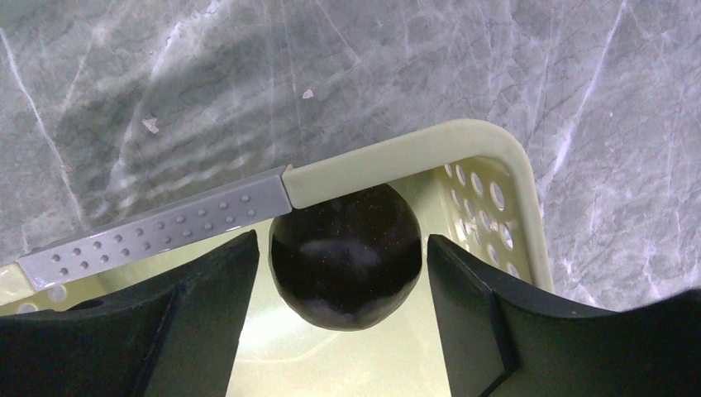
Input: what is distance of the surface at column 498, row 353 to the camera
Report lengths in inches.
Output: Roughly 3.0 in
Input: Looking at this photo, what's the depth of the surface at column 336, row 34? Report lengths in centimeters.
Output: Roughly 16.3 cm
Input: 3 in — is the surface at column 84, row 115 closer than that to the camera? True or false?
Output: False
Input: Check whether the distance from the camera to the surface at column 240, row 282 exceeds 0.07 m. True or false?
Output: True
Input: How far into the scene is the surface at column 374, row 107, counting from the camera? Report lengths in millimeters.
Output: Roughly 172 mm
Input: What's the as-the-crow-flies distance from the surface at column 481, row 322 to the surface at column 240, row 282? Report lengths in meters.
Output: Roughly 0.083 m
